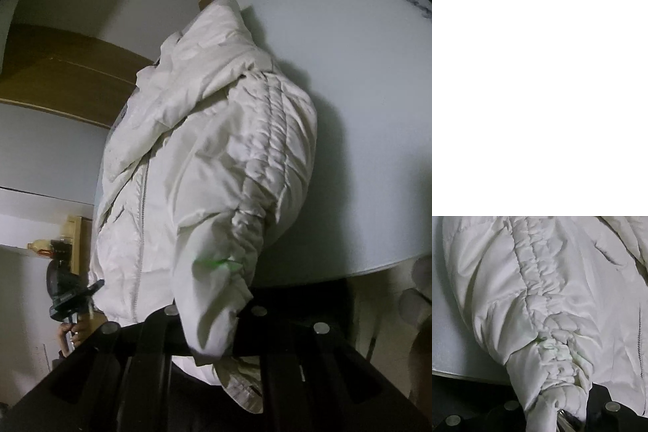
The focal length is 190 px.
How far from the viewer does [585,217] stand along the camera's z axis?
0.642 feet

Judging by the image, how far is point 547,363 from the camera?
9.0cm

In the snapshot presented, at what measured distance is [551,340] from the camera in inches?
3.81

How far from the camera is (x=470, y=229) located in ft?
0.351

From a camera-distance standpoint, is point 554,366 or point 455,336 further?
point 455,336

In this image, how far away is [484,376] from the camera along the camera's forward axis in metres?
0.146

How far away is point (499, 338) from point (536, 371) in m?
0.028

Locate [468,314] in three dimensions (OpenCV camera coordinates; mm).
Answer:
(-44, -6, 114)

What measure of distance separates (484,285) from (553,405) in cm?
7.2

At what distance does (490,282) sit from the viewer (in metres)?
0.104

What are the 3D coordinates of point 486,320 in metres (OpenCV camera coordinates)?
(-0.030, -0.002, 0.105)

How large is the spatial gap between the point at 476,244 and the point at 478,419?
9.9cm

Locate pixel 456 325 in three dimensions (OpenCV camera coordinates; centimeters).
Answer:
(-6.1, 0.1, 13.2)

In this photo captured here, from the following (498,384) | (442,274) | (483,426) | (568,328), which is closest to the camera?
(483,426)

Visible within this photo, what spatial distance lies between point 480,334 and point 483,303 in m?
0.018

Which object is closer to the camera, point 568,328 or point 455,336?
point 568,328

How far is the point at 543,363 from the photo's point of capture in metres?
0.090

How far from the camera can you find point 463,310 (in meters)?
0.114

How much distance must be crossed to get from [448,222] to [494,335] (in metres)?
0.086

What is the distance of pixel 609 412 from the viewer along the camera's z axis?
0.259 feet

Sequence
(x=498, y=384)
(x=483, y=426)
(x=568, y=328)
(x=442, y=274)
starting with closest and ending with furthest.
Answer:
(x=483, y=426), (x=568, y=328), (x=442, y=274), (x=498, y=384)

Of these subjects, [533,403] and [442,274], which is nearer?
[533,403]
